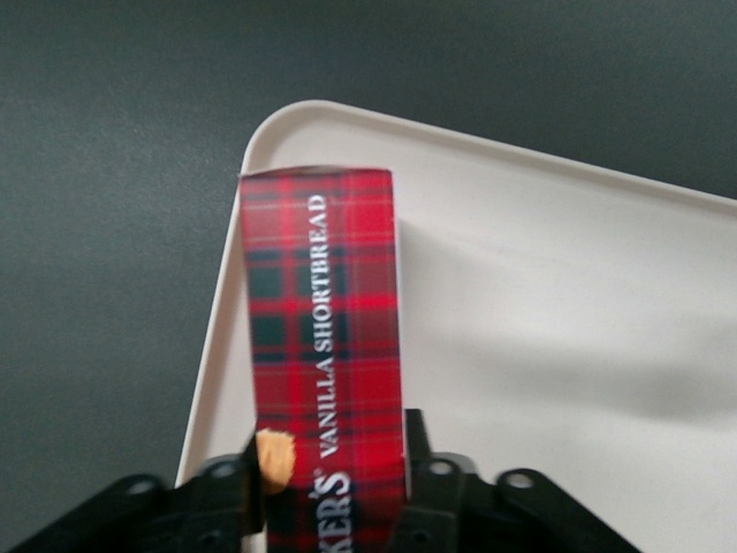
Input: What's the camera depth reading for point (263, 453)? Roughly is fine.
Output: About 5 inches
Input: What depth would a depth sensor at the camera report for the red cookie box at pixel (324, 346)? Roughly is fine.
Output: About 5 inches
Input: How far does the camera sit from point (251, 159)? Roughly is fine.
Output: About 8 inches
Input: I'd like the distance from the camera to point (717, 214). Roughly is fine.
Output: About 9 inches
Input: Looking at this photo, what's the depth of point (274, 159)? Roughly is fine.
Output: About 9 inches
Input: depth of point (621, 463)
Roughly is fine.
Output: About 9 inches
